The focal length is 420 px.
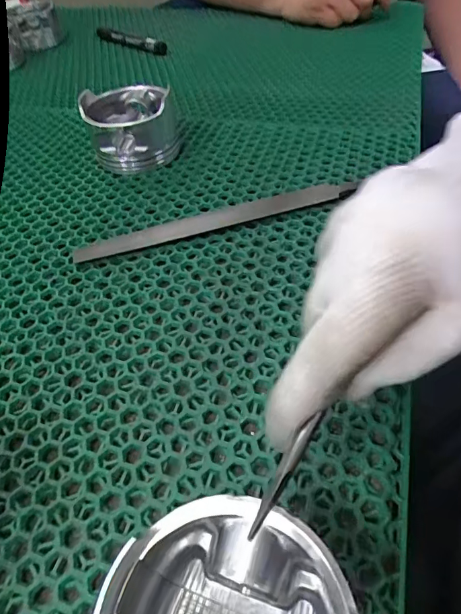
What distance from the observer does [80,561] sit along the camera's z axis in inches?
7.25

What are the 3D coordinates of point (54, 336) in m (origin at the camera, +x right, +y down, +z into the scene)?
(-0.110, 0.018, 0.263)

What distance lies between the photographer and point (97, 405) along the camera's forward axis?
23.1 centimetres

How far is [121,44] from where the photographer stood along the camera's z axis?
23.21 inches

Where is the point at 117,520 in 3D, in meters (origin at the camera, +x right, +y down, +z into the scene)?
(-0.052, 0.098, 0.194)

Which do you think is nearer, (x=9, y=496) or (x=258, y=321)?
(x=9, y=496)

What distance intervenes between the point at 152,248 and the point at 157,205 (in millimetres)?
53

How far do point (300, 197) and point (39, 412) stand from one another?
9.17 inches

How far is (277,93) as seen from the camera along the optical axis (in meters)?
0.46

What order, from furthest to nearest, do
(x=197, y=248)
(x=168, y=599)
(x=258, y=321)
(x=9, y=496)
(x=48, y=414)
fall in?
(x=197, y=248) > (x=258, y=321) > (x=48, y=414) > (x=9, y=496) > (x=168, y=599)

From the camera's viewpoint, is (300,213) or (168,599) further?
(300,213)

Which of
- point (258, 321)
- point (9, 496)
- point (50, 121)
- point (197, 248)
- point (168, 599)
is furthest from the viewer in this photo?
point (50, 121)

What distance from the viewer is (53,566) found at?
183 mm

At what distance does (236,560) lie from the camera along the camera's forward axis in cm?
14.3

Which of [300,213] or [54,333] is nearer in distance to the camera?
[54,333]

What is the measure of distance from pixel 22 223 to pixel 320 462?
0.946ft

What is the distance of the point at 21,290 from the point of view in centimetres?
29.1

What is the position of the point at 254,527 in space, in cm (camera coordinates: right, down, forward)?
(0.8, 7.6, 14.6)

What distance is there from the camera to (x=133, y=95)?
378 mm

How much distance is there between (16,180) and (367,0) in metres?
0.48

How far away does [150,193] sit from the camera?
353mm

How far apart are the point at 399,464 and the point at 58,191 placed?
1.090ft

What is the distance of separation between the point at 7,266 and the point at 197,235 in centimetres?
14.0
